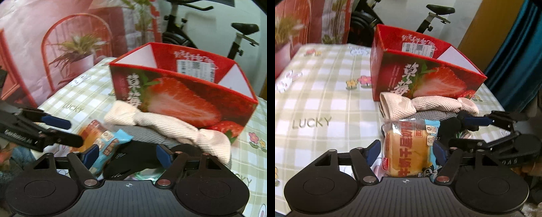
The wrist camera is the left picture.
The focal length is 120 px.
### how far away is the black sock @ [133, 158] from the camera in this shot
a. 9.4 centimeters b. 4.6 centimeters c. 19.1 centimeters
c. 19.1 centimeters

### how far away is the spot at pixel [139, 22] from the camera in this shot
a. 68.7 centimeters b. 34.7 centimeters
a. 68.7 centimeters

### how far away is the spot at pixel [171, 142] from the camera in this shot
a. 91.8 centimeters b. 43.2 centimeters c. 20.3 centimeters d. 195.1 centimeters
c. 20.3 centimeters

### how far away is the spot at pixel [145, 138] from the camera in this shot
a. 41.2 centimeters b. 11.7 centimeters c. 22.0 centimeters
c. 22.0 centimeters

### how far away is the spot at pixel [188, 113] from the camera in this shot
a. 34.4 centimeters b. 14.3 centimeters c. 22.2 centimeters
c. 22.2 centimeters

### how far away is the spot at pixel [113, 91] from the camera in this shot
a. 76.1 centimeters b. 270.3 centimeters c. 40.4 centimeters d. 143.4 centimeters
c. 40.4 centimeters

